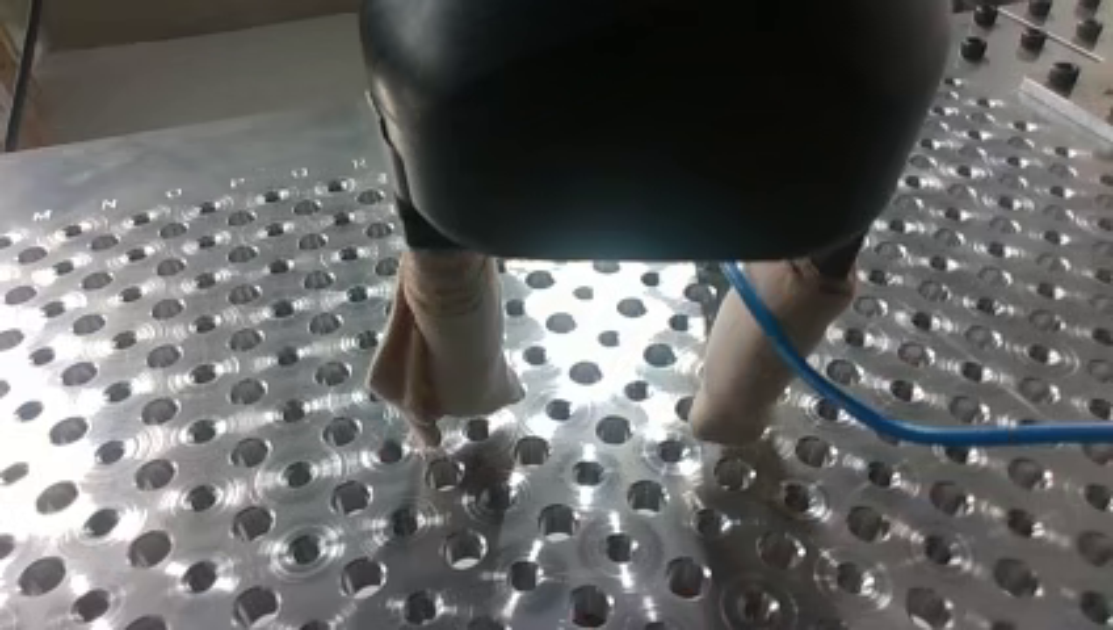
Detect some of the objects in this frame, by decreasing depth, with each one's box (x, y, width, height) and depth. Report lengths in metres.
- black cylindrical knob: [1021, 29, 26, 23]; 0.341 m
- black cylindrical knob: [961, 37, 26, 26]; 0.333 m
- black cylindrical knob: [1047, 60, 32, 34]; 0.298 m

